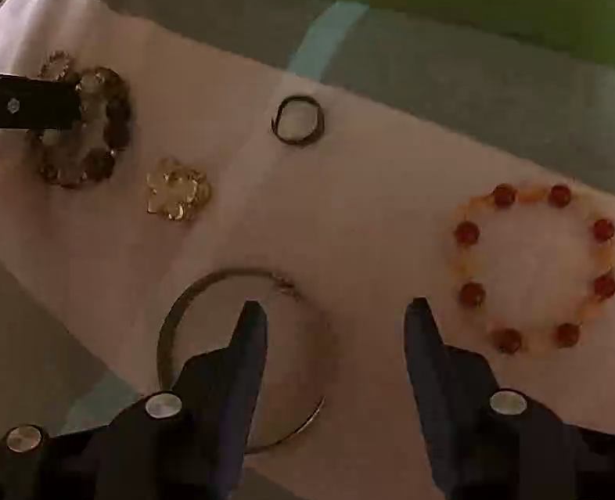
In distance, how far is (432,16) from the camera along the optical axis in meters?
0.174

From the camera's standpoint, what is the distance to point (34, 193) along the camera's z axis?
0.630 feet

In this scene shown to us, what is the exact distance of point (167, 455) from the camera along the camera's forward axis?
74mm

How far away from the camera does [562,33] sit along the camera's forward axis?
0.151 metres

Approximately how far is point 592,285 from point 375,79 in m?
0.108

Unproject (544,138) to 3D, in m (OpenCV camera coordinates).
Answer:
(0.084, -0.038, 0.153)

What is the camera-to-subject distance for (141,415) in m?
0.078

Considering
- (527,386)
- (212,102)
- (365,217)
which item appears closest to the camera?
(527,386)

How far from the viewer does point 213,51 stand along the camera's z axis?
0.632 ft

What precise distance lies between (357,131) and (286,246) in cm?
4.9

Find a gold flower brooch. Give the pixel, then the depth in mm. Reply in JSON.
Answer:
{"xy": [178, 189], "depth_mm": 165}

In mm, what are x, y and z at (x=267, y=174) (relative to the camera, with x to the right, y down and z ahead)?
(-14, -27, 171)

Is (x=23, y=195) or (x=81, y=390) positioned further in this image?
(x=23, y=195)

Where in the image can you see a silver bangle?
(181,308)

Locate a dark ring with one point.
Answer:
(300, 120)

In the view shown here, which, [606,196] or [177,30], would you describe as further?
[177,30]

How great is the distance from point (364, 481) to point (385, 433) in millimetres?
17

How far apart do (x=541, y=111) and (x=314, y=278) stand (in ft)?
0.333

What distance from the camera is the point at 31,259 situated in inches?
7.19

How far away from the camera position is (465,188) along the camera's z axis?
154 millimetres
